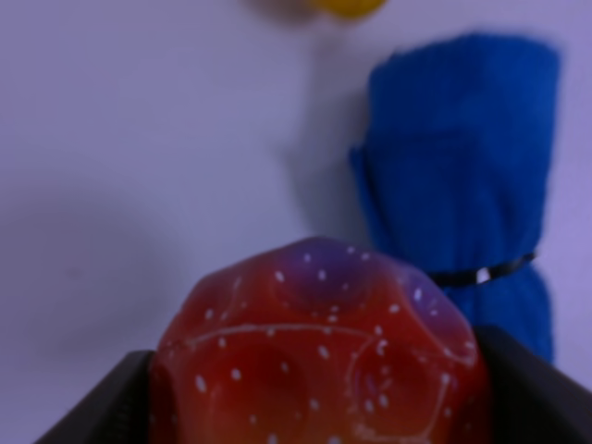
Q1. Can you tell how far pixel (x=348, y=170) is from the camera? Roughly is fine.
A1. The depth at pixel (x=348, y=170) is 21cm.

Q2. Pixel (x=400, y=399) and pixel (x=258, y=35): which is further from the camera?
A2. Looking at pixel (x=400, y=399) and pixel (x=258, y=35), the one further back is pixel (x=258, y=35).

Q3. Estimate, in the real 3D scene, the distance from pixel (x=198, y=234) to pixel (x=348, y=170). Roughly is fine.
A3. The vector from pixel (x=198, y=234) to pixel (x=348, y=170) has a length of 6cm.

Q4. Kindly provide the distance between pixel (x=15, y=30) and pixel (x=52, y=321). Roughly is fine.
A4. The estimated distance from pixel (x=52, y=321) to pixel (x=15, y=30) is 10cm.

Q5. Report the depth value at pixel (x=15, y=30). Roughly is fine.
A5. The camera's distance to pixel (x=15, y=30) comes out to 19cm.

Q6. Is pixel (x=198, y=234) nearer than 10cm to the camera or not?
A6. No.

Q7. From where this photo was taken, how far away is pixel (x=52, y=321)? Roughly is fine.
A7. From the viewpoint of this photo, pixel (x=52, y=321) is 20cm away.

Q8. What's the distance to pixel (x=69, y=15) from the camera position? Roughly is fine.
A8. The camera's distance to pixel (x=69, y=15) comes out to 19cm.

